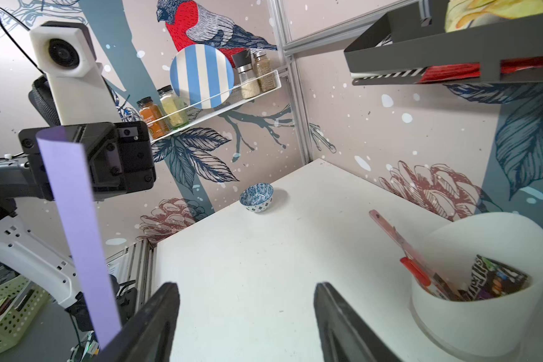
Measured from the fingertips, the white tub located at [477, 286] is 40 cm away.
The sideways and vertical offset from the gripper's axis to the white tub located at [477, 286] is 33 cm to the right and 18 cm down.
